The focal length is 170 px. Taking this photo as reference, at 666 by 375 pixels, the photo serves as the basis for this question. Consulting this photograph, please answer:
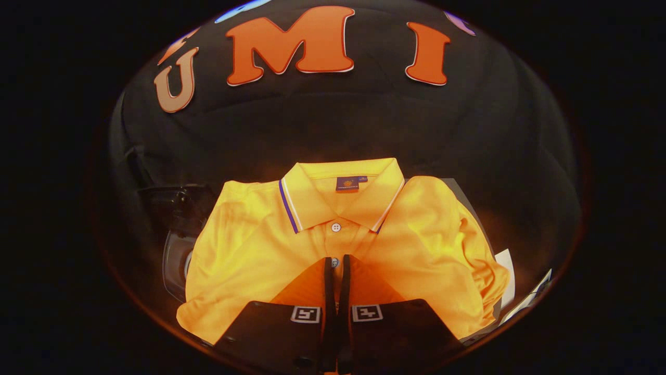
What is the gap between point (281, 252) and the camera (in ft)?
0.542

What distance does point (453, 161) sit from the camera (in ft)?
2.159

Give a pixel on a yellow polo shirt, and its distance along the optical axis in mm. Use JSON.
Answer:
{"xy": [250, 250], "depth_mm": 166}

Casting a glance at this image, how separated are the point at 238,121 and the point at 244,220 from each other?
1.597 feet

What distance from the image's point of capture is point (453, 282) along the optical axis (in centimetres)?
11.3

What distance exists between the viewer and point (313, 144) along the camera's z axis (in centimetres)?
59.5

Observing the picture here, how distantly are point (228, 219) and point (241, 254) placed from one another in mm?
72

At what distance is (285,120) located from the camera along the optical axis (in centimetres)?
50.1

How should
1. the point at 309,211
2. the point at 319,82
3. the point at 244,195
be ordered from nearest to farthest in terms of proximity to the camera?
1. the point at 309,211
2. the point at 244,195
3. the point at 319,82

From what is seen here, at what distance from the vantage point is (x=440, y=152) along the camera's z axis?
61.8 cm

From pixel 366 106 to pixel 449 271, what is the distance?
1.756 feet

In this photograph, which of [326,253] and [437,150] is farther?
[437,150]

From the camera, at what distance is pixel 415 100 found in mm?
440

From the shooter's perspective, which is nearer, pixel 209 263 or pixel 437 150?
pixel 209 263

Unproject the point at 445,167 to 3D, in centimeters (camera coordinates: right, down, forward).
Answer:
(51.3, -14.5, 69.6)

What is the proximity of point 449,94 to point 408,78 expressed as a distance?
0.572ft

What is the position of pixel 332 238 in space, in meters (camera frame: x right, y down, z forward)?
(-0.006, 0.054, 0.178)

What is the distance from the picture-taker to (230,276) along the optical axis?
0.136 m
